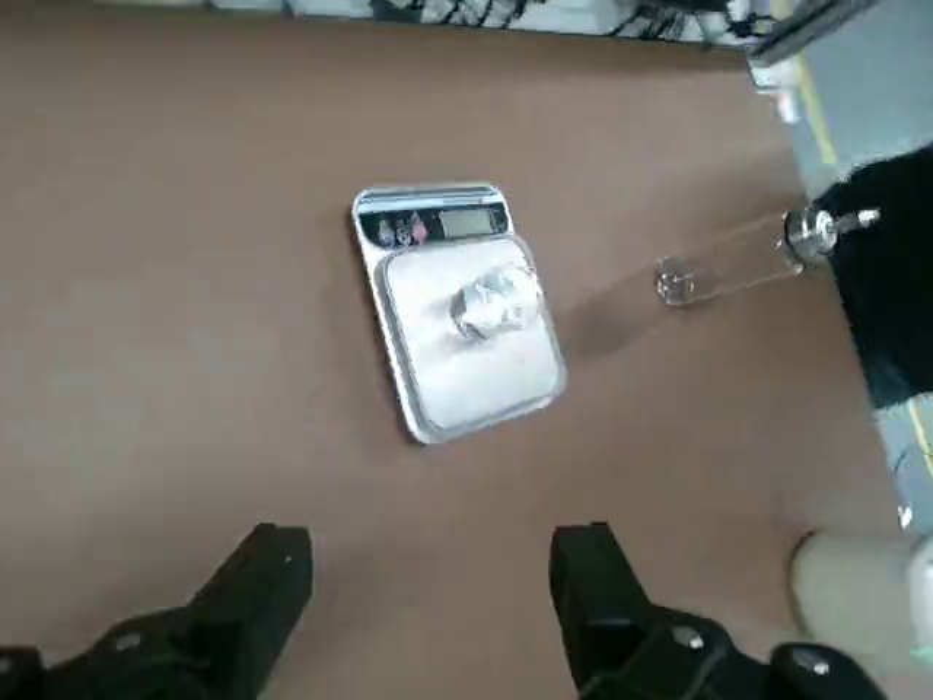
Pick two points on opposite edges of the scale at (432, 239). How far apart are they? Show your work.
Physical span ≈ 20.4 cm
Opposite edges: (430, 185), (492, 423)
Span in pixels = √((492 - 430)² + (423 - 185)²) = 246 px
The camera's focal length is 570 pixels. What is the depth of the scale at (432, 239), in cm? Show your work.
Depth = focal length · physical span / span in pixels = 570 · 20.4 / 246 = 47.3 cm
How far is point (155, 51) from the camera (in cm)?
39.3
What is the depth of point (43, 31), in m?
0.360
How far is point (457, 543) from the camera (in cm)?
45.0
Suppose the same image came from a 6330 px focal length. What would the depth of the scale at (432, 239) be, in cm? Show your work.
Depth = focal length · physical span / span in pixels = 6330 · 20.4 / 246 = 524.9 cm
